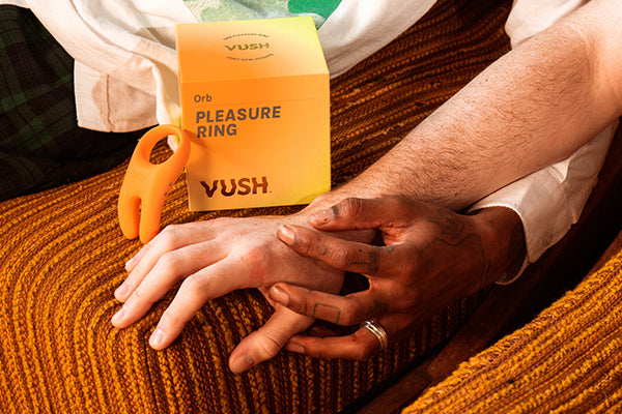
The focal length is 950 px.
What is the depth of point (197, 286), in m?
0.631
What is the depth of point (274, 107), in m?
0.688
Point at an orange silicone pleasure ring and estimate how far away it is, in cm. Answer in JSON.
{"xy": [149, 183], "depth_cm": 69.1}
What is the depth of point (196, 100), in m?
0.674
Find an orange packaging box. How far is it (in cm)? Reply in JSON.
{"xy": [255, 112], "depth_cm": 68.8}
